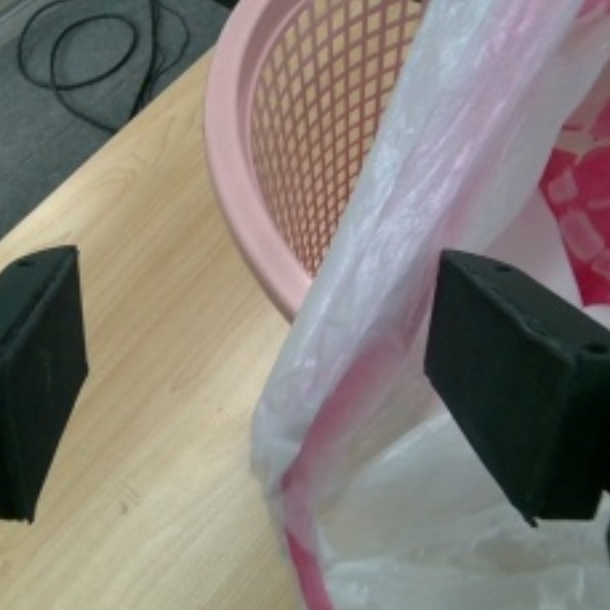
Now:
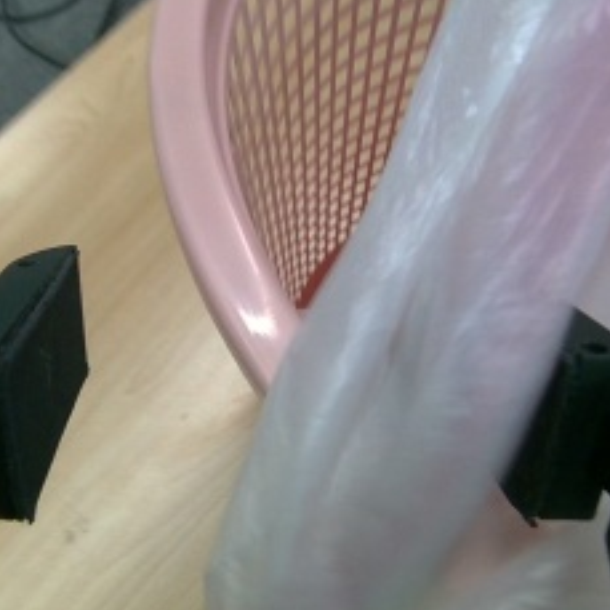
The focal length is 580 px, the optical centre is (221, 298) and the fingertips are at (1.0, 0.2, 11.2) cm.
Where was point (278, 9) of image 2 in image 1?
[297, 66]
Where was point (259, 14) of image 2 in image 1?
[283, 66]
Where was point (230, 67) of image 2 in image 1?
[254, 116]
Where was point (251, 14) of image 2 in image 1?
[277, 65]
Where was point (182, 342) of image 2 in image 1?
[218, 348]
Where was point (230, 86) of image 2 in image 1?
[254, 129]
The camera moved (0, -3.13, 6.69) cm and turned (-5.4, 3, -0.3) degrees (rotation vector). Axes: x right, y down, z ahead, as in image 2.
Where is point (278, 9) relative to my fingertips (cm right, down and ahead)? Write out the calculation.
In image 1: (297, 66)
Lens distortion: small
Without the rotation = (297, 66) rotated by (5.4, -3, 0.3) degrees = (270, 2)
Disparity in x = 270 - 278 = -8 px, too small to triangulate
Depth by eye ≈ 16.4 cm
Right of the camera = (x - centre x) * depth / focal length = (278 - 221) * 16.4 / 580 = 1.6 cm
Down from the camera = (y - centre y) * depth / focal length = (9 - 298) * 16.4 / 580 = -8.2 cm
Offset = (right, down, depth) - fingertips = (1.6, -8.2, 16.4) - (1.0, 0.2, 11.2) = (0.6, -8.4, 5.2) cm
Is that point where the fingertips would close? no
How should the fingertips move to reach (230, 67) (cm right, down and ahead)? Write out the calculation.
In image 1: (254, 116)
Lens distortion: small
Without the rotation = (254, 116) rotated by (5.4, -3, 0.3) degrees = (225, 54)
Disparity in y = 54 - 67 = -13 px
Pixels from centre = 54 - 298 = -244 px
Depth = (focal length * move down - pixels from centre * move ahead) / disparity = (580 * (-3.13) - (-244) * 6.69) / (-13) = (-1815.4 - (-1632.36)) / (-13) = -183.04 / (-13) = 14.1 cm
Right of the camera = (x - centre x) * depth / focal length = (230 - 221) * 14.1 / 580 = 0.2 cm
Down from the camera = (y - centre y) * depth / focal length = (67 - 298) * 14.1 / 580 = -5.6 cm
Offset = (right, down, depth) - fingertips = (0.2, -5.6, 14.1) - (1.0, 0.2, 11.2) = (-0.8, -5.8, 2.9) cm
Is that point where the fingertips would close? no
